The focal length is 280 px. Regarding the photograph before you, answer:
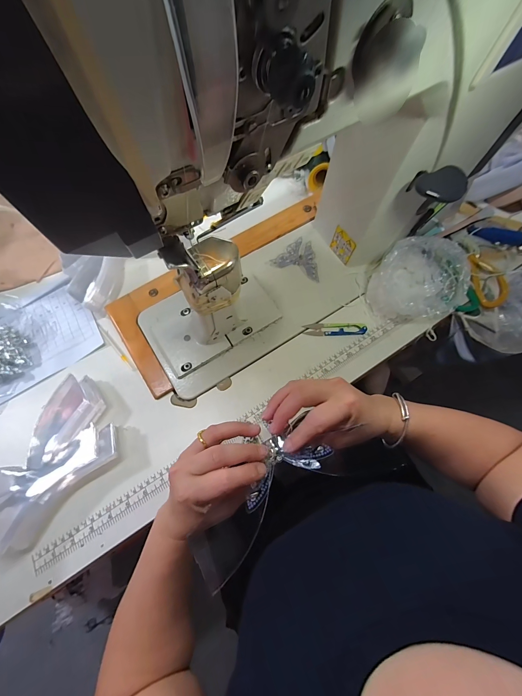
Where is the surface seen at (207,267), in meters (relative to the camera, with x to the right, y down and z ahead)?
(-0.059, -0.089, 0.313)

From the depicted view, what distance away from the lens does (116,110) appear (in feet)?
0.415

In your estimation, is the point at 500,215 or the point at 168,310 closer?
the point at 168,310

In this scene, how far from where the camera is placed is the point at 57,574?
36.2cm

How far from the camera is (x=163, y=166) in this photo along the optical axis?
16.2cm

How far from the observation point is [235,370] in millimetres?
460

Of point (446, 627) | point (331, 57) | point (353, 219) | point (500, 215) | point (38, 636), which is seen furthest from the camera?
point (38, 636)

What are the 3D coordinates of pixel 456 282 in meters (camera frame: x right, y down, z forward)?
(0.309, -0.103, 0.447)

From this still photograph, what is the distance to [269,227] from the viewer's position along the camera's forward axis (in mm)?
539

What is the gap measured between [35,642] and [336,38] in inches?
58.64

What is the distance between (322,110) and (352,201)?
26.6 centimetres

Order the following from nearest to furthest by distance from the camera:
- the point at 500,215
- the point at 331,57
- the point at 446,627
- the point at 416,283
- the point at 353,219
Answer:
the point at 331,57 < the point at 446,627 < the point at 353,219 < the point at 416,283 < the point at 500,215

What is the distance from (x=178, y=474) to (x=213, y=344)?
0.236 metres

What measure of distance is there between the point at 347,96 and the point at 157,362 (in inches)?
15.89

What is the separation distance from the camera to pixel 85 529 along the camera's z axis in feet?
1.242

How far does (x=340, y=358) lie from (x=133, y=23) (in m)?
0.419

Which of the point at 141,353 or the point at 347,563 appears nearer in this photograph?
the point at 347,563

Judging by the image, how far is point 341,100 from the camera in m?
0.185

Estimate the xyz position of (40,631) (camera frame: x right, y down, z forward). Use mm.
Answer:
(-680, 872, 893)

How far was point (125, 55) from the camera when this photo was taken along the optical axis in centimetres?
11.4

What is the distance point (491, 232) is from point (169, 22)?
2.130 ft

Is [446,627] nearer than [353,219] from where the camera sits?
Yes

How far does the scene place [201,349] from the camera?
458mm
